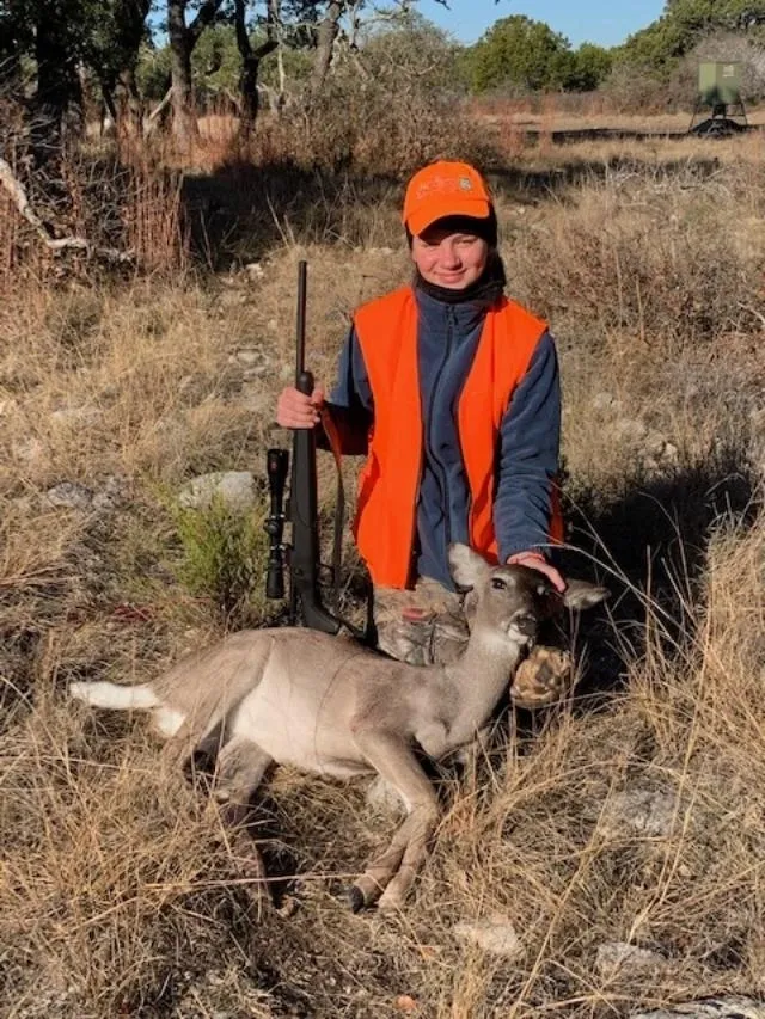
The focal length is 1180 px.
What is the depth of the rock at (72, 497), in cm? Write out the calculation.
Endpoints: (46, 493), (92, 497)
Real size ≈ 19.0 cm
Size in pixels = sqrt((92 - 46)^2 + (497 - 493)^2) = 46 px
Distance from the camera = focal length * real size / size in pixels = 1180 * 19.0 / 46 = 487.4 cm
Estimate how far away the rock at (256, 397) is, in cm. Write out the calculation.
Endpoints: (239, 398), (276, 398)
Real size ≈ 19.5 cm
Size in pixels = 276 - 239 = 37 px
Distance from the camera = focal length * real size / size in pixels = 1180 * 19.5 / 37 = 621.9 cm
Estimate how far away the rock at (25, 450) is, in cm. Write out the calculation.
Endpoints: (11, 450), (43, 450)
Real size ≈ 14.4 cm
Size in pixels = 43 - 11 = 32 px
Distance from the camera = focal length * real size / size in pixels = 1180 * 14.4 / 32 = 531.0 cm
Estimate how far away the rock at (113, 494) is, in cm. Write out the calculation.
Endpoints: (93, 494), (129, 494)
Real size ≈ 15.2 cm
Size in pixels = 129 - 93 = 36 px
Distance from the camera = focal length * real size / size in pixels = 1180 * 15.2 / 36 = 498.2 cm
